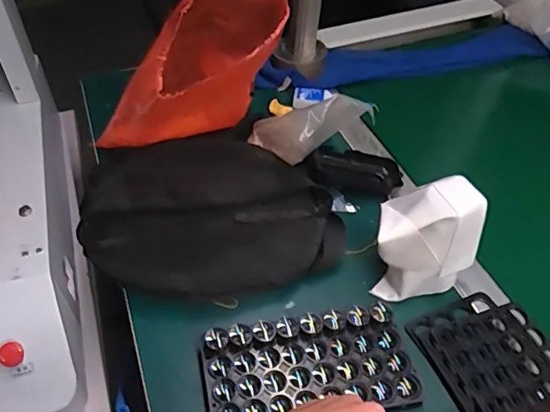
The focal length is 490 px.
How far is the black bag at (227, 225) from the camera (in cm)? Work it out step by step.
Edge pixels: (78, 237), (330, 198)
Physical size: about 31.0 cm
Size in pixels = sqrt((330 - 78)^2 + (237 - 198)^2) = 255 px
Depth = focal length * physical size / size in pixels = 490 * 31.0 / 255 = 59.6 cm
